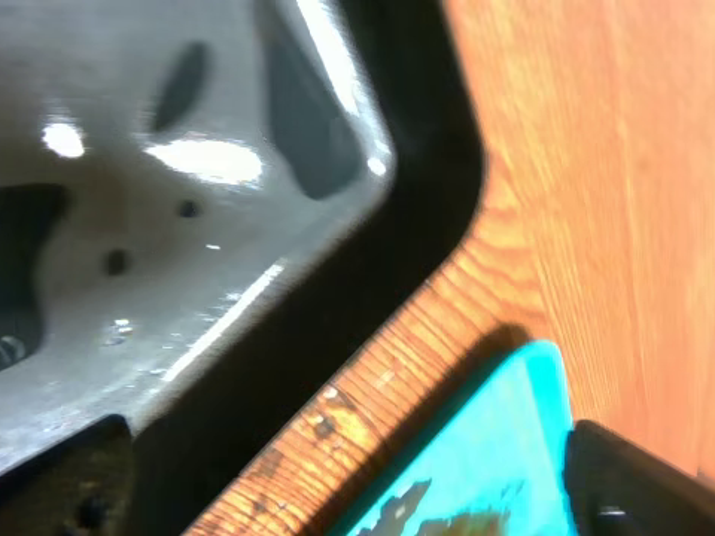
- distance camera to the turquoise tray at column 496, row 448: 31.9 cm
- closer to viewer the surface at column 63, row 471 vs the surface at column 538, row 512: the surface at column 63, row 471
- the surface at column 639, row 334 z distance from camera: 42.6 cm
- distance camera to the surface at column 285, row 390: 13.7 cm
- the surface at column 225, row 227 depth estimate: 13.8 cm
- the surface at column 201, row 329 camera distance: 14.4 cm
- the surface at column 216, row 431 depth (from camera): 13.7 cm
